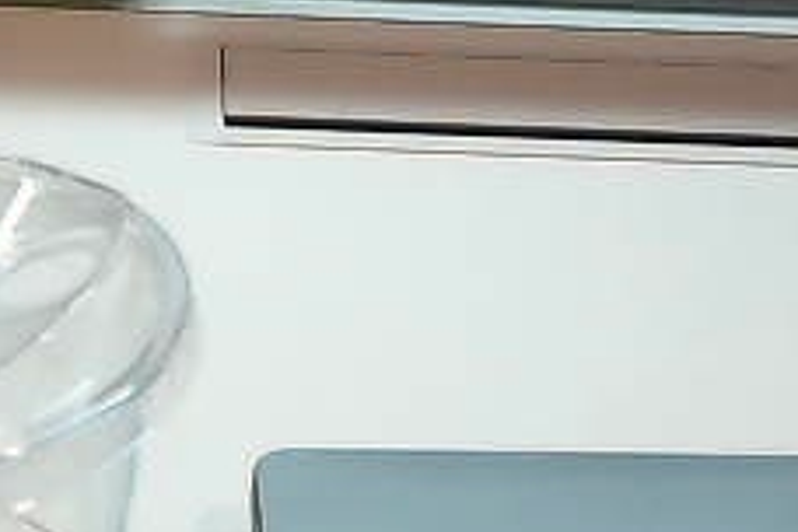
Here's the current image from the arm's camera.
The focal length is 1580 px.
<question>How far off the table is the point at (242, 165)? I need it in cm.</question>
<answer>0.0</answer>
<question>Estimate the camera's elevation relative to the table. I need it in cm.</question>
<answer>24.8</answer>
